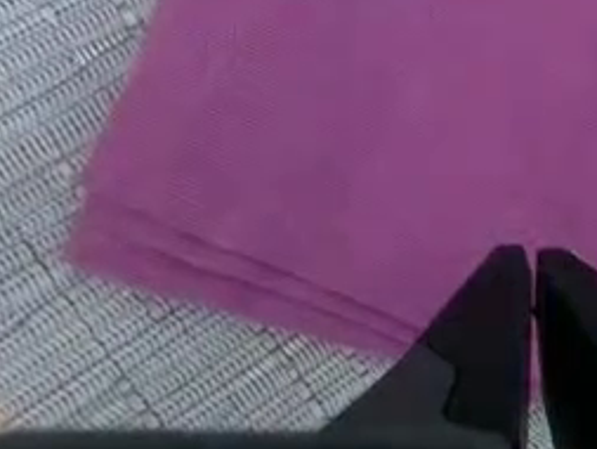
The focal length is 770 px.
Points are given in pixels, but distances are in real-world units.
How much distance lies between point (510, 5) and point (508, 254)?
0.219 feet

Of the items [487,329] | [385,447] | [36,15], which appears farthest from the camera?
[36,15]

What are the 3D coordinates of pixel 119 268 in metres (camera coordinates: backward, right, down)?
(-0.144, -0.030, 0.007)

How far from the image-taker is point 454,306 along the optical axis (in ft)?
0.272

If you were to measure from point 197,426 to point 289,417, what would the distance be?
16mm

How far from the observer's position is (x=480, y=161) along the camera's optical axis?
146mm

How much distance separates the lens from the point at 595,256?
15.2 cm

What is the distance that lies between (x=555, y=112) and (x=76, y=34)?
8.9 centimetres

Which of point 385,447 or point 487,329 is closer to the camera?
point 385,447

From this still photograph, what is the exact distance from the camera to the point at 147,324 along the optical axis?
0.147 metres

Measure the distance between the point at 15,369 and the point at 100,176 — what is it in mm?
36

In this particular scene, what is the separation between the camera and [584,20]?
5.74 inches

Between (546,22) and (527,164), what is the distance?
2.9cm

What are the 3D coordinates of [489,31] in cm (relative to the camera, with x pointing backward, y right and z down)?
(-14.4, 3.7, -3.8)

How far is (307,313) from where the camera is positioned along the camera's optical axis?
0.485 feet

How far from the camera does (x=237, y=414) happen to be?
15.0 cm

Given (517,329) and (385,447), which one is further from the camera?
(517,329)

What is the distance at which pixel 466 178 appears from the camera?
146mm

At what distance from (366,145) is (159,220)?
0.127 feet

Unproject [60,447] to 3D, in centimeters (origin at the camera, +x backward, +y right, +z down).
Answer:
(-3.8, -1.0, 1.0)

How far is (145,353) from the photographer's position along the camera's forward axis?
147mm

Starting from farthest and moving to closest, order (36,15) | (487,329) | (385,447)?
(36,15), (487,329), (385,447)

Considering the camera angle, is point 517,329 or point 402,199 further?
point 402,199
